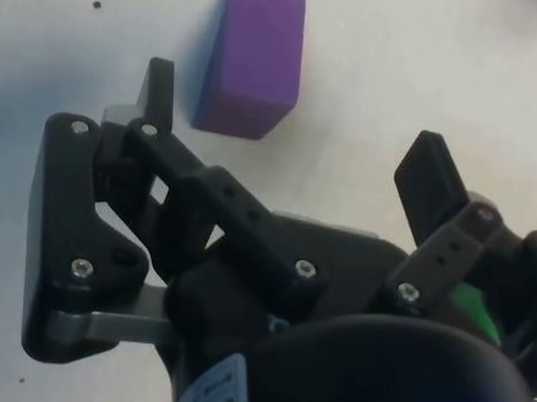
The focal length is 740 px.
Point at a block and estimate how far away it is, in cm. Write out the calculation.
Location: (250, 60)
Edge pixels: (213, 52), (298, 74)
Apparent size = √((298 - 213)² + (74 - 52)²) = 88 px
Physical size ≈ 3.1 cm
Depth = focal length × physical size / apparent size = 740 × 3.1 / 88 = 26.1 cm
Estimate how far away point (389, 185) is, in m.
0.32
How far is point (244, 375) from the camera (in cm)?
11.7
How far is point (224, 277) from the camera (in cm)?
14.6
